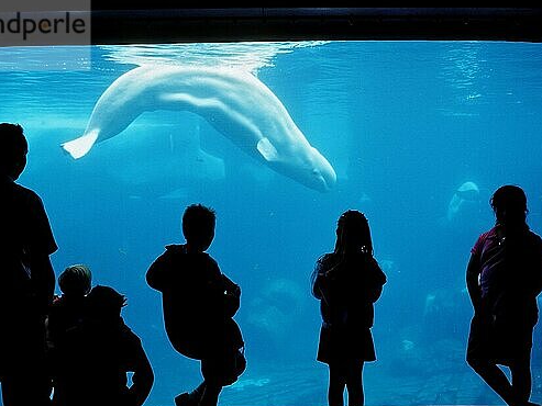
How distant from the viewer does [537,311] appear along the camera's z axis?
393cm

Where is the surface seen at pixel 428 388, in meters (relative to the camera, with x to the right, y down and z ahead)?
(6.61, 7.84, 25.59)

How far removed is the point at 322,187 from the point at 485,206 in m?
42.1

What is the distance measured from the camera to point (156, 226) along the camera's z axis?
67423mm

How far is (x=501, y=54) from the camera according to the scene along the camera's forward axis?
18904mm

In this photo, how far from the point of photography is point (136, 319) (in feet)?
159

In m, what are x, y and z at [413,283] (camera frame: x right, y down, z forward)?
(15.36, 8.69, 65.39)

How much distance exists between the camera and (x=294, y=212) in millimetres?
66586

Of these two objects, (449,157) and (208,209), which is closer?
(208,209)

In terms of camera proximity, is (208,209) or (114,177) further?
(114,177)

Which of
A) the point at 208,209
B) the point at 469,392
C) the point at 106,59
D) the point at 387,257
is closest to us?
the point at 208,209

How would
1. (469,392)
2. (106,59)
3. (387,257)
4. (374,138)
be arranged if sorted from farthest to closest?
(387,257) > (374,138) > (469,392) > (106,59)

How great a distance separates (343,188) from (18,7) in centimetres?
5982

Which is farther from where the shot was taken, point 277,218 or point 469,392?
point 277,218

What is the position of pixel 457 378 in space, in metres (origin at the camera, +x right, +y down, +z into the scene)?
(9.55, 8.96, 31.11)

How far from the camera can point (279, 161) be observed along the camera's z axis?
38.5 feet

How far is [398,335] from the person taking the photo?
40826mm

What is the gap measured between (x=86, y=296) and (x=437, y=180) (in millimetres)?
66151

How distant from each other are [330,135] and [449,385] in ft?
64.8

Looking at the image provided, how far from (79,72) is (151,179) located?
39.5 meters

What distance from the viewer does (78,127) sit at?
3272cm

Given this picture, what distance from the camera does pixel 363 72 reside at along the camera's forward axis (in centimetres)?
2367

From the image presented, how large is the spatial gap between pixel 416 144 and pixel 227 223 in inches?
807
